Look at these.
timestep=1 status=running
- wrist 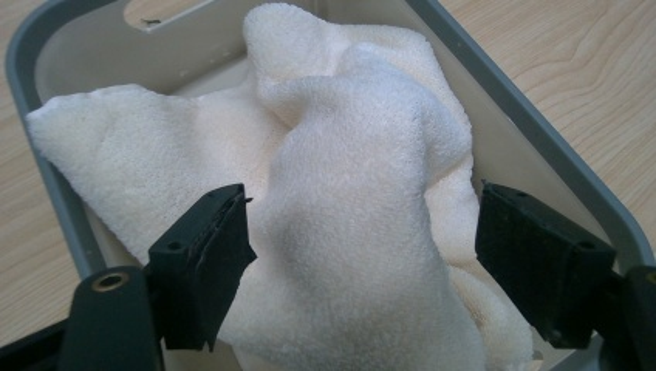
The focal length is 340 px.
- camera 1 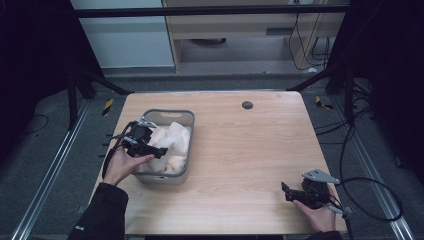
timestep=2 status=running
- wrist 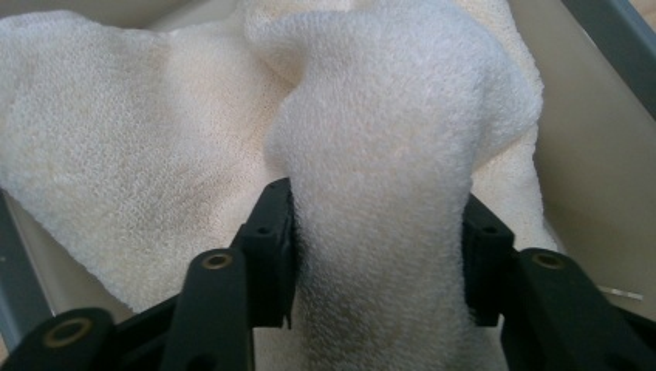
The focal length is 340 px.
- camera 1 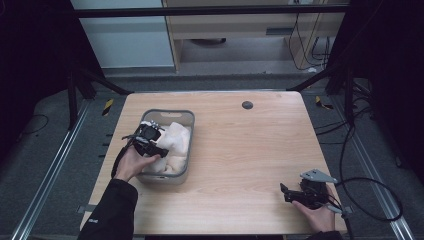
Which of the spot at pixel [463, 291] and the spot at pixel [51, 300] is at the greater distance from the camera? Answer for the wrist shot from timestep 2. the spot at pixel [51, 300]
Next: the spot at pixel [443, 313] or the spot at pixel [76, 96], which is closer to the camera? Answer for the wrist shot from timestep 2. the spot at pixel [443, 313]
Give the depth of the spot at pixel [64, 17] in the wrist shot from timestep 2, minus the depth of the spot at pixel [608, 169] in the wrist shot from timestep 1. -0.119 m
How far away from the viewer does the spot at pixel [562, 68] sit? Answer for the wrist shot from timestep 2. 0.118 m
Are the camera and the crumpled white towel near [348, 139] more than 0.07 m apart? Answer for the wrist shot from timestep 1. yes
